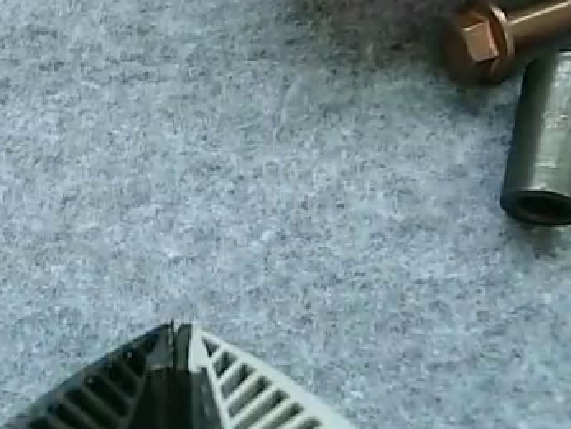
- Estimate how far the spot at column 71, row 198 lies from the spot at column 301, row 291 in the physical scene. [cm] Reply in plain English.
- The real-world distance between the spot at column 301, row 291 and the spot at column 71, row 198 is approximately 5.7 centimeters.
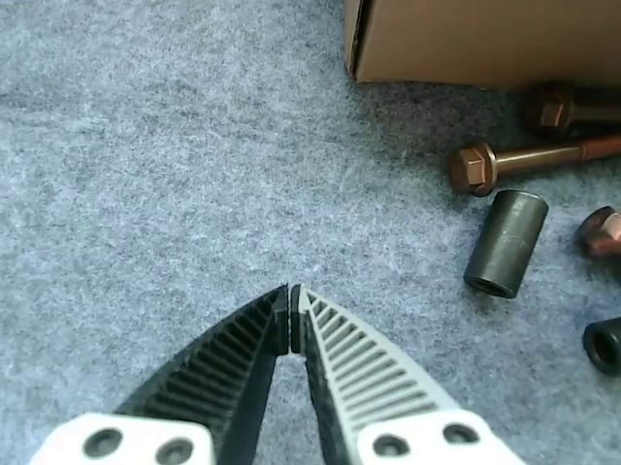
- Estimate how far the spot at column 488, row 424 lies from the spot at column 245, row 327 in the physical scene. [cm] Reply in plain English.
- The real-world distance between the spot at column 245, row 327 and the spot at column 488, row 424 is approximately 8.7 centimeters.
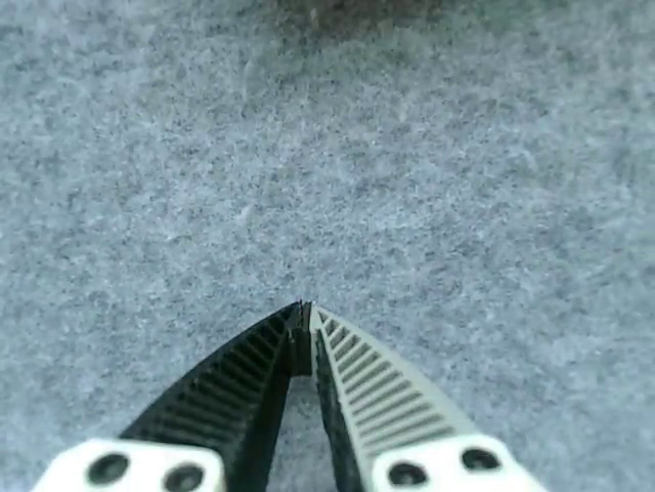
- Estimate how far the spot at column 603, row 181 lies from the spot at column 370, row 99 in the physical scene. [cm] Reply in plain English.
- The real-world distance between the spot at column 370, row 99 and the spot at column 603, row 181 is approximately 5.9 centimeters.
